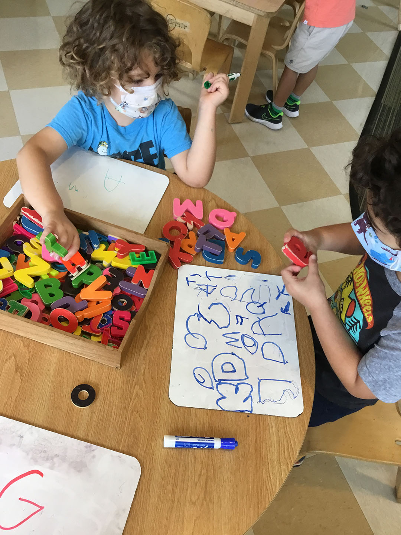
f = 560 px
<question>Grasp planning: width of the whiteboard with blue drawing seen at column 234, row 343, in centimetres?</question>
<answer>It's about 22.9 centimetres across.</answer>
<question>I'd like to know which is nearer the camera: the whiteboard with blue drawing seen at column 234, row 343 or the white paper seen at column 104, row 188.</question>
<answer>The whiteboard with blue drawing is in front.</answer>
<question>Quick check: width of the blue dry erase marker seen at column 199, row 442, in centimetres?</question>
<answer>I'd estimate 1.6 centimetres.</answer>
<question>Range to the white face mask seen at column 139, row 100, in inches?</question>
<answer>Close to 46.1 inches.</answer>
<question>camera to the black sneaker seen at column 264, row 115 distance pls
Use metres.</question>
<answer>I'd say 2.322 metres.</answer>
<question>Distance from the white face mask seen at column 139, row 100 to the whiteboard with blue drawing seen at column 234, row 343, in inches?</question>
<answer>Close to 21.6 inches.</answer>
